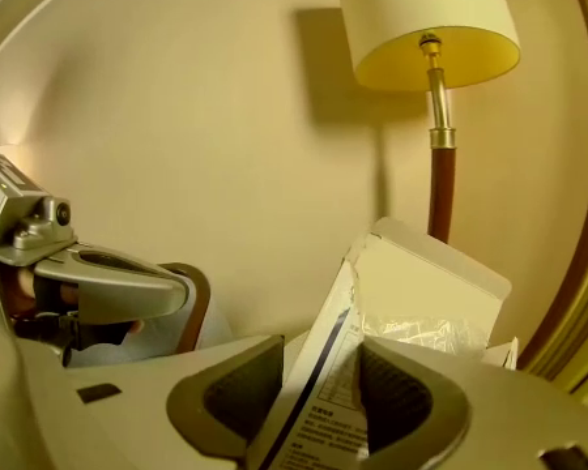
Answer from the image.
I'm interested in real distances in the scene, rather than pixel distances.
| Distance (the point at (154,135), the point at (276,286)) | 708 mm |
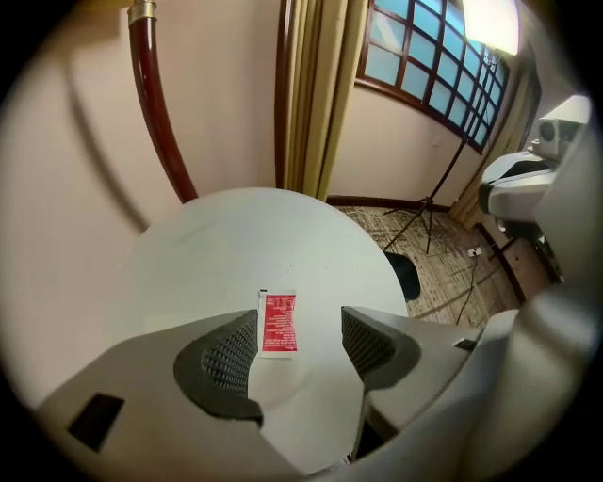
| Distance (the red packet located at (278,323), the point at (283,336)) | 15 mm |
